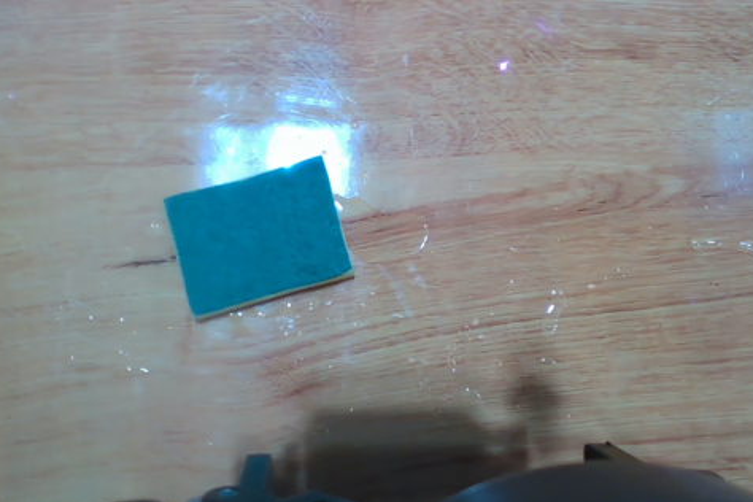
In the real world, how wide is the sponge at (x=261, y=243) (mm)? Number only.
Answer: 92
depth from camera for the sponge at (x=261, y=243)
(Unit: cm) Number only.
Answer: 40.2
